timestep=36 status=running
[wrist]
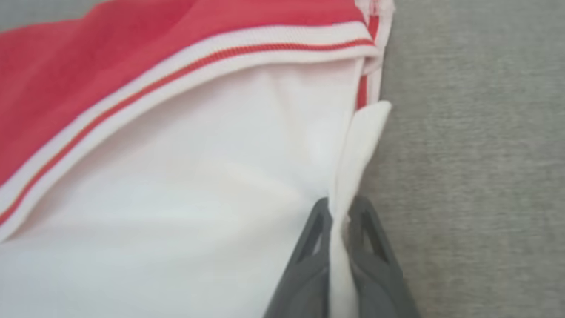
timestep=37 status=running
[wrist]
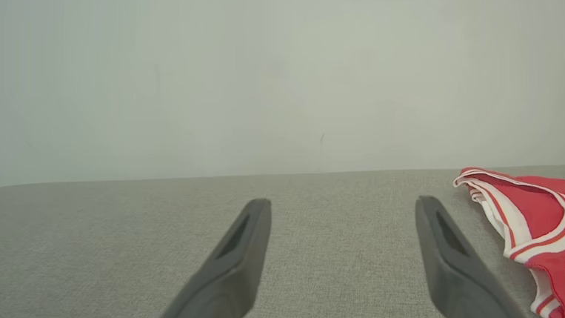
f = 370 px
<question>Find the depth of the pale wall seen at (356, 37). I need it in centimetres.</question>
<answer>about 56.2 cm</answer>
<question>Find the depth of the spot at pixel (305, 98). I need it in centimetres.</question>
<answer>about 61.6 cm</answer>
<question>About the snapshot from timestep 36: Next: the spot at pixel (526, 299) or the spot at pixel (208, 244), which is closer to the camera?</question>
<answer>the spot at pixel (526, 299)</answer>
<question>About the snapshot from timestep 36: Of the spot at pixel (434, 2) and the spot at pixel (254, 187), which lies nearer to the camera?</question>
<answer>the spot at pixel (254, 187)</answer>
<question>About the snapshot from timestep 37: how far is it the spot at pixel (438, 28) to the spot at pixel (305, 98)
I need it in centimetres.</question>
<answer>about 23.2 cm</answer>
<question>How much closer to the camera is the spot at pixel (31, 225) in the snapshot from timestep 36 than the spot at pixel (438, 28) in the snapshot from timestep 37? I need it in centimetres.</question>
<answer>39.4 cm</answer>
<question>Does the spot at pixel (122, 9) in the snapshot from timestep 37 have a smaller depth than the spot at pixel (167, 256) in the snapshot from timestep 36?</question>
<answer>nope</answer>
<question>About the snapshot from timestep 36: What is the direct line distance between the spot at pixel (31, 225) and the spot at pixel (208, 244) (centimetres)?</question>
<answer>about 6.1 cm</answer>
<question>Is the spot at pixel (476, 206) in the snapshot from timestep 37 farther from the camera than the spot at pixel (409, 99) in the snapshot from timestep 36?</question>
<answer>yep</answer>
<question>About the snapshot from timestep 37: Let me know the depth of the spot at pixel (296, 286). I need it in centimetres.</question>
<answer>about 26.9 cm</answer>
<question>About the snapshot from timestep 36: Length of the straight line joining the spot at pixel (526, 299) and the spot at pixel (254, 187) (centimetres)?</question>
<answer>about 8.3 cm</answer>
